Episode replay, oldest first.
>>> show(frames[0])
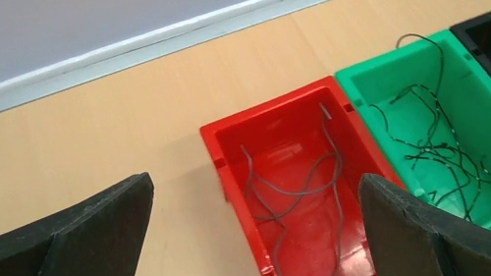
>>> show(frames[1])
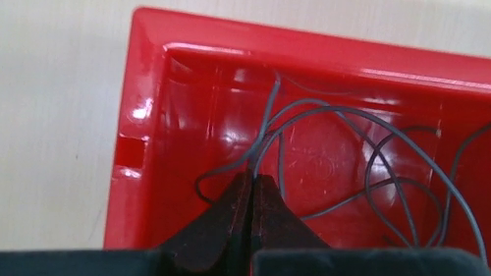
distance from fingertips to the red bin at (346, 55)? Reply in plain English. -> Close to 2.5 inches.
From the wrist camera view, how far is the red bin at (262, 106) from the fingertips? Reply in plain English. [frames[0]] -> 6.3 inches in a straight line.
